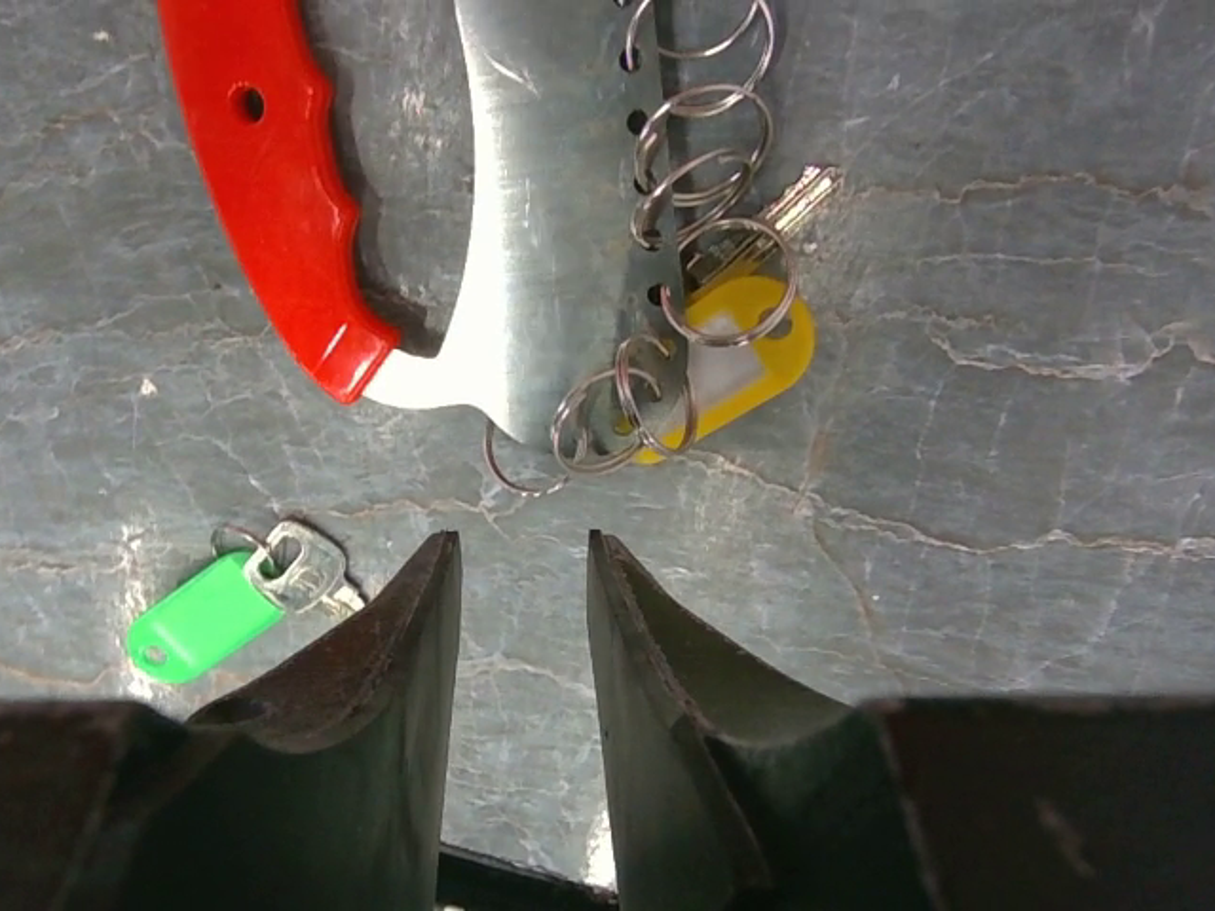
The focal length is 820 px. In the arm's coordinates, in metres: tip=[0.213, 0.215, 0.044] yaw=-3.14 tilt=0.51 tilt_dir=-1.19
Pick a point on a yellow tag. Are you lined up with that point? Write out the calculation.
Yellow tag: pixel (741, 378)
Going straight down, the gripper lands at: (555, 476)
Error right in the picture ~ 0.037 m
Error up in the picture ~ 0.028 m
Picture right, in the arm's axes = (cos(yaw), sin(yaw)) = (cos(-3.14), sin(-3.14)) = (-1.000, -0.002)
Picture up, in the arm's axes = (-sin(yaw), cos(yaw)) = (0.002, -1.000)
Move = error right * picture right + error up * picture up = 0.037 * (-1.000, -0.002) + 0.028 * (0.002, -1.000) = (-0.037, -0.028) m
Goal = tip + move = (0.213, 0.215) + (-0.037, -0.028) = (0.176, 0.187) m
Length of the move = sqrt((-0.037)**2 + (-0.028)**2) = 0.046 m
Lined up (within 0.02 m)? 0.046 >= 0.02, so no
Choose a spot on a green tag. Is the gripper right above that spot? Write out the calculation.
Green tag: pixel (209, 617)
Going straight down, the gripper lands at: (555, 476)
Error right in the picture ~ -0.088 m
Error up in the picture ~ -0.044 m
Picture right, in the arm's axes = (cos(yaw), sin(yaw)) = (cos(-3.14), sin(-3.14)) = (-1.000, -0.002)
Picture up, in the arm's axes = (-sin(yaw), cos(yaw)) = (0.002, -1.000)
Move = error right * picture right + error up * picture up = -0.088 * (-1.000, -0.002) + (-0.044) * (0.002, -1.000) = (0.088, 0.044) m
Goal = tip + move = (0.213, 0.215) + (0.088, 0.044) = (0.301, 0.259) m
Length of the move = sqrt(0.088**2 + 0.044**2) = 0.098 m
Lined up (within 0.02 m)? 0.098 >= 0.02, so no
